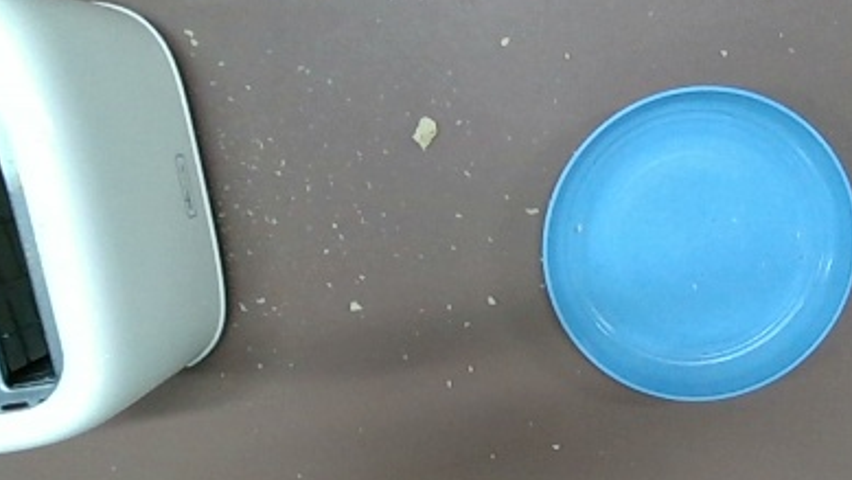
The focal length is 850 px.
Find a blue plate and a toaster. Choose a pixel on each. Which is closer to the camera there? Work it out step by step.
Blue plate: at (704, 213), depth ≈ 54.6 cm
Toaster: at (31, 108), depth ≈ 37.7 cm
Comparison: 37.7 < 54.6
Answer: toaster
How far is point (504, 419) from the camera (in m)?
0.573
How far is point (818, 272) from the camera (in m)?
0.548
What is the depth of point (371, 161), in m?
0.541
